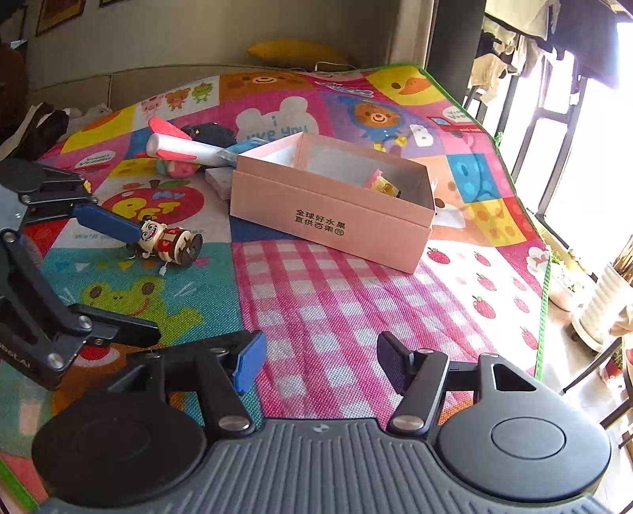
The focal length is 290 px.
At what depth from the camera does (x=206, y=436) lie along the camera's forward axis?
2.12 inches

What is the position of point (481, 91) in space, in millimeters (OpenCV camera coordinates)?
(835, -914, 1171)

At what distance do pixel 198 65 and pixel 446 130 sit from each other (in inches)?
44.54

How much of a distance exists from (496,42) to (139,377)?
2628 millimetres

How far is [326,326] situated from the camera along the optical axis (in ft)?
0.681

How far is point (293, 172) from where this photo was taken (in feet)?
0.863

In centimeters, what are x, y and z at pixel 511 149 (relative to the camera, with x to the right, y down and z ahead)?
(215.3, -132.9, 263.8)

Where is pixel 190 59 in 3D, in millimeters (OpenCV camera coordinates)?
(-643, -1026, 1085)

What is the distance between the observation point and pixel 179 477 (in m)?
0.038

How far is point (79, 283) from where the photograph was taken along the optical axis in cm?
18.3

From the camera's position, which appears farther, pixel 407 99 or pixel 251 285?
pixel 407 99

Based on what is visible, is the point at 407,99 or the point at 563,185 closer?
the point at 407,99

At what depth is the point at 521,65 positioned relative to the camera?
1591 millimetres

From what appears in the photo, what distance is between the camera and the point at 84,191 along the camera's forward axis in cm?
16.6

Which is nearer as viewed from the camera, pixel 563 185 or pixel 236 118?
pixel 236 118

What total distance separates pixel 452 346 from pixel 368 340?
0.072 m

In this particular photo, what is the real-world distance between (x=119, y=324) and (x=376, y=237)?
223 mm

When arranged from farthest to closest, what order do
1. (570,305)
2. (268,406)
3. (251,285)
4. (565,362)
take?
(570,305) > (565,362) > (251,285) > (268,406)

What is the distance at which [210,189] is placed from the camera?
36.2cm

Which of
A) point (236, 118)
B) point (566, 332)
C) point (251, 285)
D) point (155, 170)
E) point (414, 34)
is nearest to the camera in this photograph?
point (251, 285)

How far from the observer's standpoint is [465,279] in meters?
0.301

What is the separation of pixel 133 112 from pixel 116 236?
1.609 feet

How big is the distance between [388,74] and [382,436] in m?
0.841
